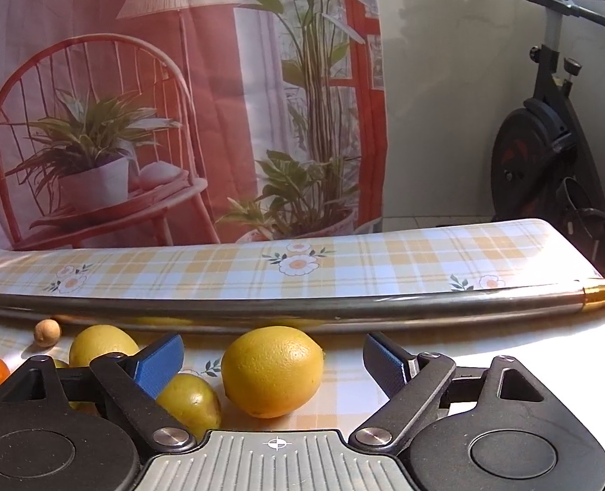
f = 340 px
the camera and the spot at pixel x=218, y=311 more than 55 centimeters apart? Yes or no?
No.
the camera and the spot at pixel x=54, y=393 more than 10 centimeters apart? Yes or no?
No.
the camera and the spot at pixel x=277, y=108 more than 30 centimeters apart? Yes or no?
Yes.
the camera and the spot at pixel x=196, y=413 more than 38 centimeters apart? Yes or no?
No.
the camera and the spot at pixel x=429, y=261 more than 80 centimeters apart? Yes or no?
No.
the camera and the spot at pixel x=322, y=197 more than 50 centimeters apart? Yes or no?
Yes.
